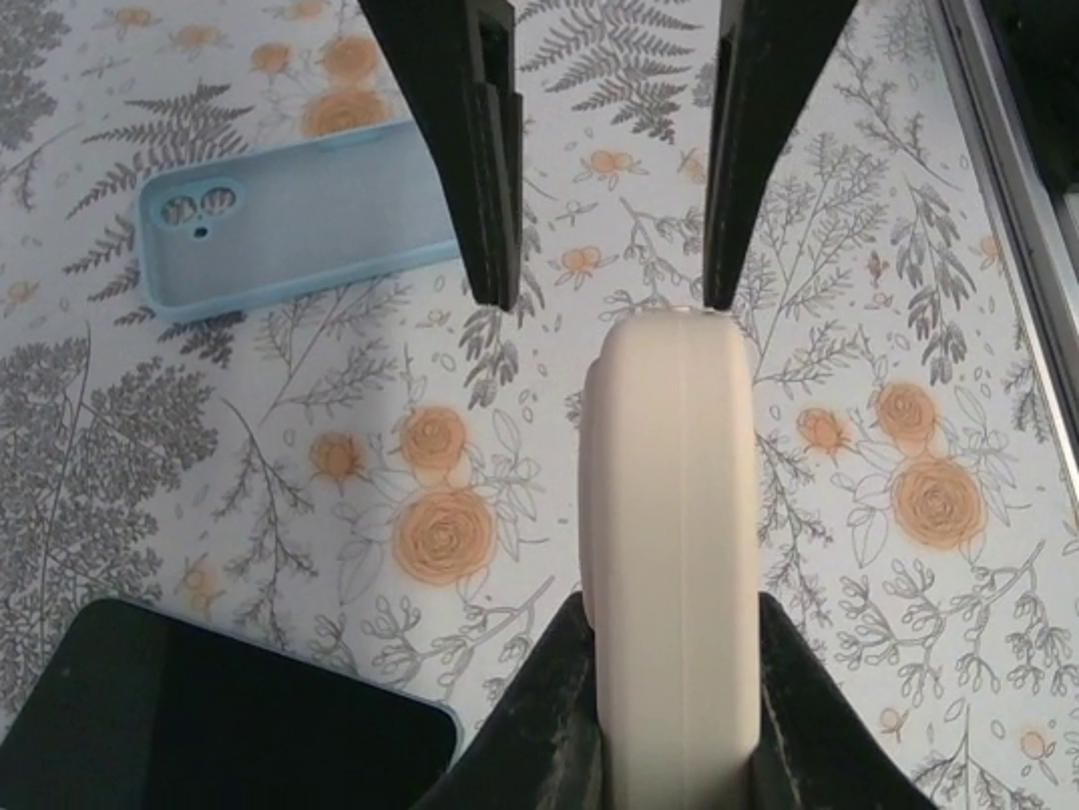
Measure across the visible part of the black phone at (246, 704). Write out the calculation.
Real size ~ 13.8 cm
Edge pixels: (25, 704), (433, 704)
Apparent size = 433 - 25 = 408 px
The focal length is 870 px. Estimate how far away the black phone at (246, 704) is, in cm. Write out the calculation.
Distance = focal length * real size / apparent size = 870 * 13.8 / 408 = 29.4 cm
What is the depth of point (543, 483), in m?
0.356
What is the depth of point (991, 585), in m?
0.352
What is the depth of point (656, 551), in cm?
6.6
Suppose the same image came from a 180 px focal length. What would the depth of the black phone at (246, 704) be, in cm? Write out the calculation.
Distance = focal length * real size / apparent size = 180 * 13.8 / 408 = 6.1 cm
